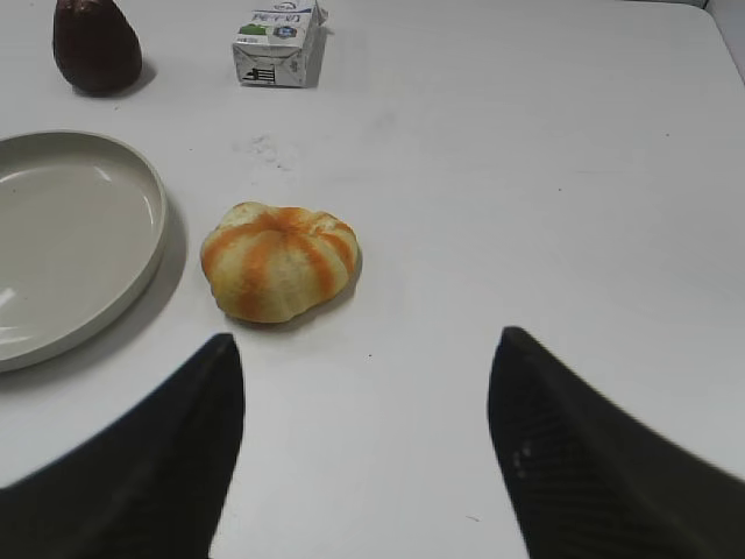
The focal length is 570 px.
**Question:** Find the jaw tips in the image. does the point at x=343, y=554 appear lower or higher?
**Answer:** Lower

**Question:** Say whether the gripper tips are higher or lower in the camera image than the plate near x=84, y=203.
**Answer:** Lower

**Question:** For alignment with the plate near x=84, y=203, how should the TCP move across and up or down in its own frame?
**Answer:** Left 223 mm / down 78 mm

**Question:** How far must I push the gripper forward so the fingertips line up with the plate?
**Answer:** 347 mm

